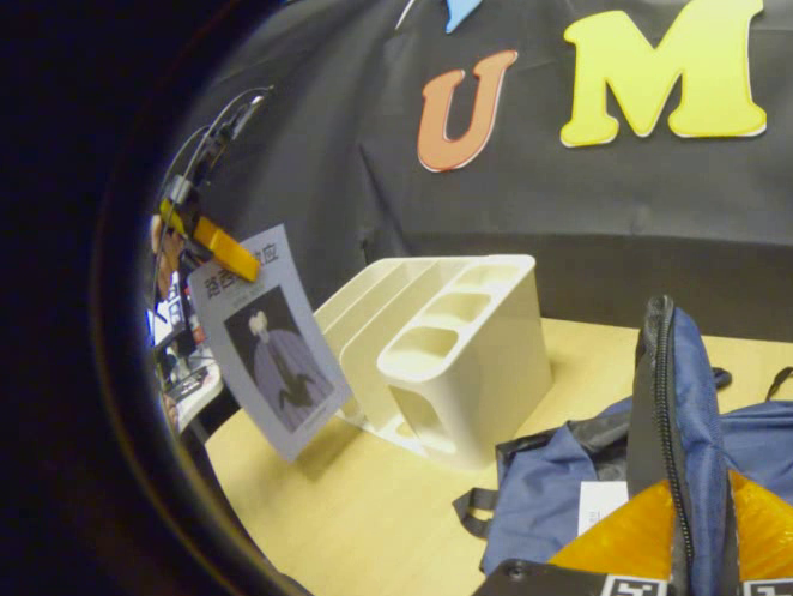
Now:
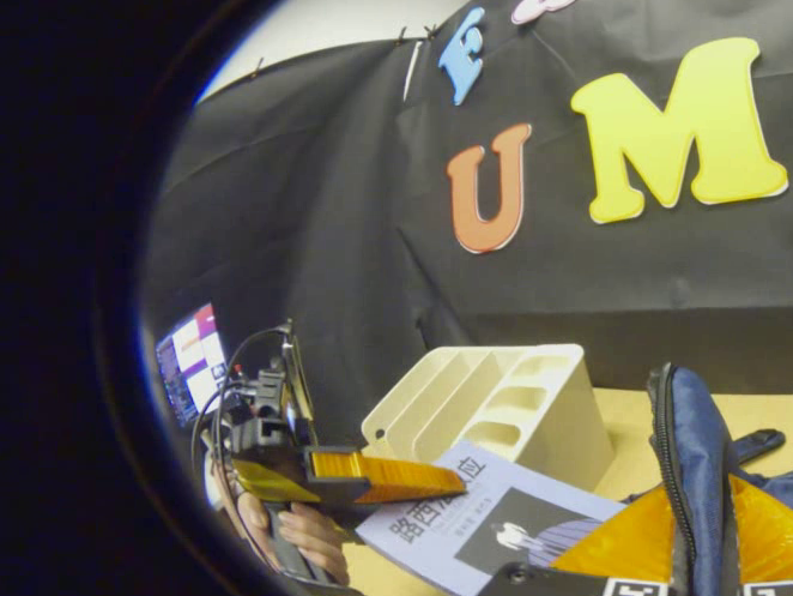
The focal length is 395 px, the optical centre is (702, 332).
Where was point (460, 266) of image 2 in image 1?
[416, 186]
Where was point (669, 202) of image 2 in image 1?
[643, 131]
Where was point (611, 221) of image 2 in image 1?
[580, 145]
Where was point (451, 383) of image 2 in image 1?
[389, 292]
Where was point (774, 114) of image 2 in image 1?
[764, 63]
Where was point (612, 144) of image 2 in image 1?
[597, 73]
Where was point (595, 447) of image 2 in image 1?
[534, 375]
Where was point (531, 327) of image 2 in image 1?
[479, 246]
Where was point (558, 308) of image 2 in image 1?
[511, 229]
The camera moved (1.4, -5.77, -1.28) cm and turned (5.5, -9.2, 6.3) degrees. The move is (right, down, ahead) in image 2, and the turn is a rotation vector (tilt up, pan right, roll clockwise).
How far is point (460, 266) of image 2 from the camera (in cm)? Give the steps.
Same point in image 1: (416, 186)
Lens distortion: too large to triangulate
Depth by eye ≈ 80.2 cm
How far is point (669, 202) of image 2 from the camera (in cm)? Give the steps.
Same point in image 1: (643, 131)
Lens distortion: too large to triangulate
Depth by eye ≈ 59.0 cm
